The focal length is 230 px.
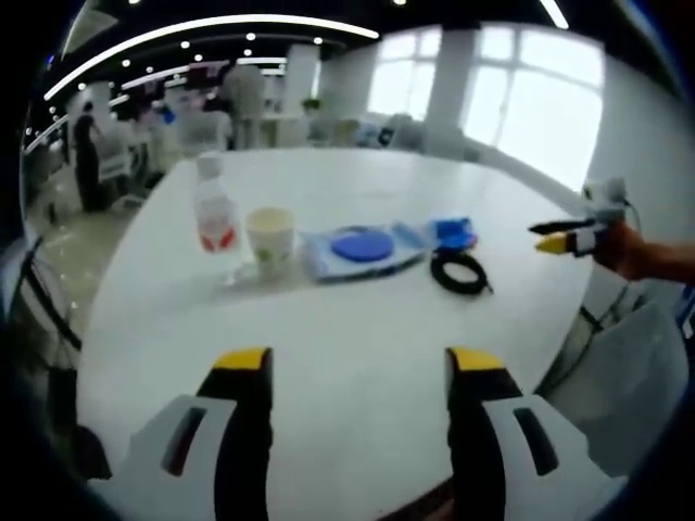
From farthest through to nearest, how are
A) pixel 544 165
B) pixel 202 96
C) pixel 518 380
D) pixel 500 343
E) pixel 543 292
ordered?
pixel 202 96
pixel 544 165
pixel 543 292
pixel 500 343
pixel 518 380

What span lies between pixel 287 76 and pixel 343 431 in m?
5.895

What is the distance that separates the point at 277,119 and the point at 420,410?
3.058 meters

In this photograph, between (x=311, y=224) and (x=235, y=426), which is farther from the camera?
(x=311, y=224)

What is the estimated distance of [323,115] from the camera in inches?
90.48

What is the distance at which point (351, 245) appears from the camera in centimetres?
36.5

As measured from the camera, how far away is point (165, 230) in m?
0.339

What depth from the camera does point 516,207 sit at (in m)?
0.828

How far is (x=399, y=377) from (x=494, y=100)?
116.32 inches

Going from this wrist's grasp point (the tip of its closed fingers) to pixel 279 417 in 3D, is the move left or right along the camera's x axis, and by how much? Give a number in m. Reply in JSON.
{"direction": "left", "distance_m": 0.065}

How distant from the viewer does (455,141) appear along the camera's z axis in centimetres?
150.7

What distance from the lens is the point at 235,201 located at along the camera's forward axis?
0.468m

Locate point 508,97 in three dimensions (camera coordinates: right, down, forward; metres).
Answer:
(1.685, -1.752, 1.676)

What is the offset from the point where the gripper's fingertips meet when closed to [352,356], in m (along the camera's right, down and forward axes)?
(-0.002, 0.055, 0.102)

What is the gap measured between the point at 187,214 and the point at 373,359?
46.5 centimetres

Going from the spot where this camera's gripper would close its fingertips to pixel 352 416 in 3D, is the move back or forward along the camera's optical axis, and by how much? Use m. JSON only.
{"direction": "forward", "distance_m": 0.048}

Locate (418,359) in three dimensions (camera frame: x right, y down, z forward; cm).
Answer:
(6.9, 11.6, 23.1)

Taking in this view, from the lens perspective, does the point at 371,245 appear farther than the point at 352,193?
No

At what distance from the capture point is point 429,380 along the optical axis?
21.1cm

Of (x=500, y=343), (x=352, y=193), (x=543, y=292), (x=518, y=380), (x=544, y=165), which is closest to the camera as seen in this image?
(x=518, y=380)

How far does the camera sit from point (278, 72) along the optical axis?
417.4 cm

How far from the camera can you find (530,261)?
1.504 feet

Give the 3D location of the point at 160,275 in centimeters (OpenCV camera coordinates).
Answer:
(-29.8, 3.0, 25.5)

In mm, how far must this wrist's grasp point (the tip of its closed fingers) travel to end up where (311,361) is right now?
115

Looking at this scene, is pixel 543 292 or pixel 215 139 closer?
pixel 543 292

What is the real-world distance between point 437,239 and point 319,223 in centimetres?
22.9

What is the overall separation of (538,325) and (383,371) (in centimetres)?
28.6
